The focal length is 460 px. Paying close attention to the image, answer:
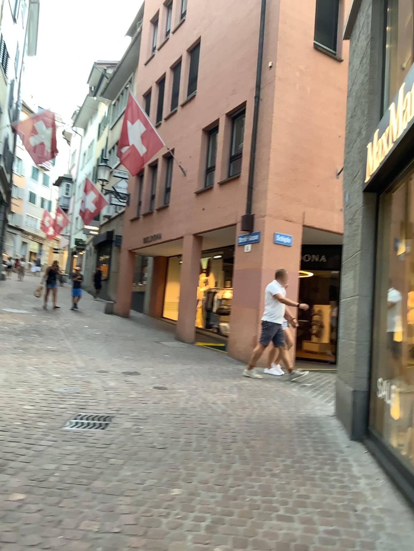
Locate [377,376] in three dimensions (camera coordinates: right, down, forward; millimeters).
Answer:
(1609, 1009, 4324)

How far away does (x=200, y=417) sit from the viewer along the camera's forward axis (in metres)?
4.52

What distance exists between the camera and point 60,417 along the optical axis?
4223mm

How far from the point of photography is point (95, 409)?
455 centimetres

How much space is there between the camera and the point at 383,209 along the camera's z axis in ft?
14.8

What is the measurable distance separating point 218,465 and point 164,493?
619 millimetres

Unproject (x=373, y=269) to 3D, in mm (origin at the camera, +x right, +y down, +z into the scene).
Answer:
(1609, -5, 4434)

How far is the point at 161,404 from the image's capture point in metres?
4.87

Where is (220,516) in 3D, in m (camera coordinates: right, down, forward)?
(0.08, 1.40, 2.60)

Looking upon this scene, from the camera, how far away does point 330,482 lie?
316cm

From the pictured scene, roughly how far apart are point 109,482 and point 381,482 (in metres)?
1.85

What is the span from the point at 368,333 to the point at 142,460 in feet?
7.94

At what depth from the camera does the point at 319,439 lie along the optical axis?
13.5 feet

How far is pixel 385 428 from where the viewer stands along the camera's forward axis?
3.97 meters

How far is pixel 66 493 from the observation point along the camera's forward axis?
2.78m
